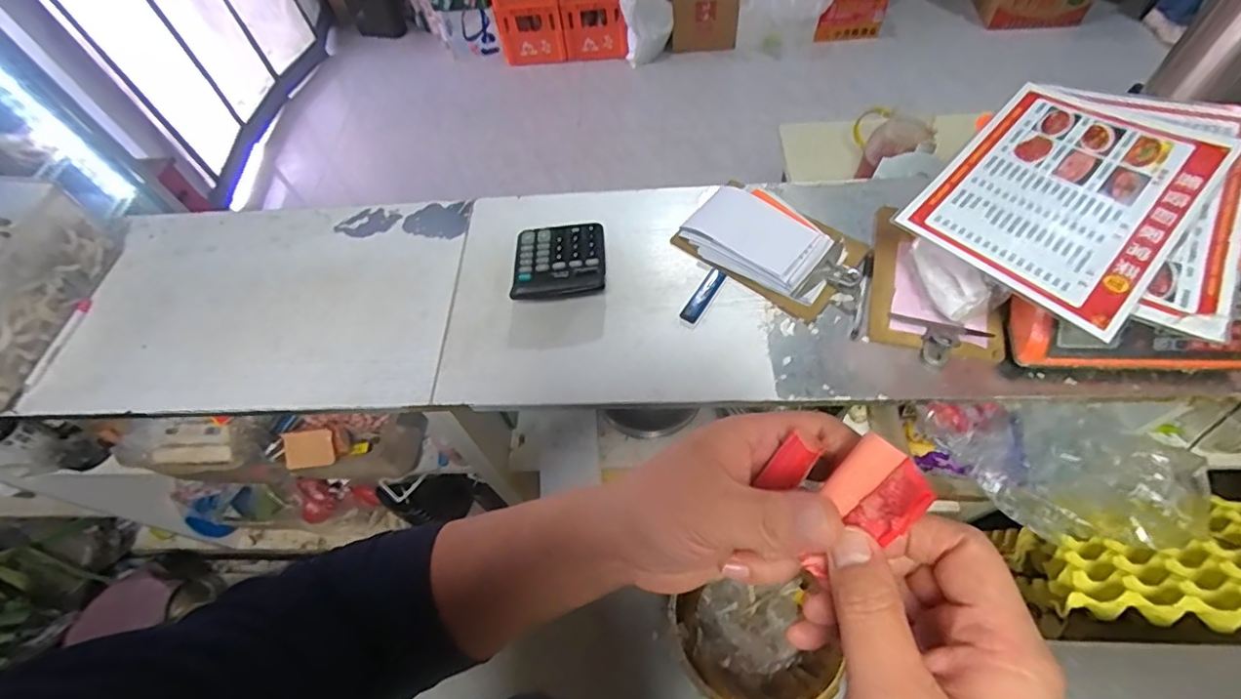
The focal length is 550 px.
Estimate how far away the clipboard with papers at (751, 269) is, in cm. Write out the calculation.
Edges: (703, 204), (856, 288)
True size ≈ 22.7 cm
Apparent size = √((856 - 703)² + (288 - 204)²) = 175 px
Distance = focal length · true size / apparent size = 550 · 22.7 / 175 = 71.3 cm
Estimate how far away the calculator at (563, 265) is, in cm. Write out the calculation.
Edges: (514, 261), (605, 261)
True size ≈ 11.9 cm
Apparent size = 605 - 514 = 91 px
Distance = focal length · true size / apparent size = 550 · 11.9 / 91 = 71.9 cm
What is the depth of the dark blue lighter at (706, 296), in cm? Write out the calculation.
Edges: (719, 269), (684, 323)
True size ≈ 8.0 cm
Apparent size = √((719 - 684)² + (323 - 269)²) = 64 px
Distance = focal length · true size / apparent size = 550 · 8.0 / 64 = 68.8 cm
